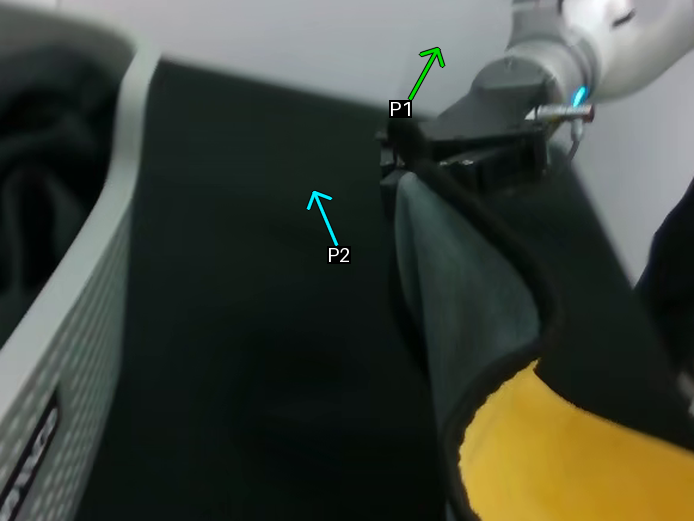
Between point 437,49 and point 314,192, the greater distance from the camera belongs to point 437,49.
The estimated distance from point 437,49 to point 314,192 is 0.27 meters.
